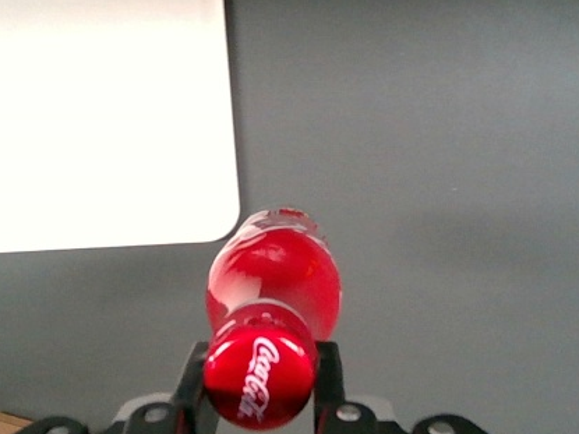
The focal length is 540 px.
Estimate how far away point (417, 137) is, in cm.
52.1
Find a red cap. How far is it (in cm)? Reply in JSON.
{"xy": [262, 353], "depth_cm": 12.4}
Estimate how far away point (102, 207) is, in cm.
53.7
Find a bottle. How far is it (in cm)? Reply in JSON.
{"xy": [275, 285], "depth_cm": 16.4}
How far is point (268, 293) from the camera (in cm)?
16.2
